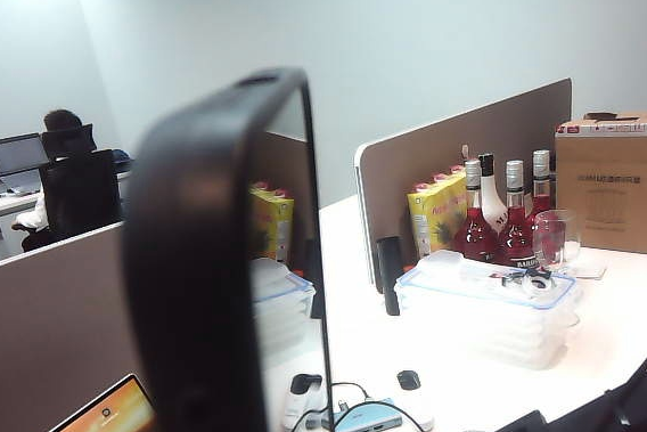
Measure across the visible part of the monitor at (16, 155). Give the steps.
Real size ≈ 22.7 cm
Edges: (13, 137), (19, 171)
Size in pixels = √((19 - 13)² + (171 - 137)²) = 35 px
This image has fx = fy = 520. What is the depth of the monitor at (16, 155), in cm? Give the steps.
Distance = focal length × real size / size in pixels = 520 × 22.7 / 35 = 337.3 cm
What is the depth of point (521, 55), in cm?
211.6
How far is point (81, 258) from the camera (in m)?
0.627
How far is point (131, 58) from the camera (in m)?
4.042
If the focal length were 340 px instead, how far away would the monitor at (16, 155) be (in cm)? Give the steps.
Distance = focal length × real size / size in pixels = 340 × 22.7 / 35 = 220.5 cm
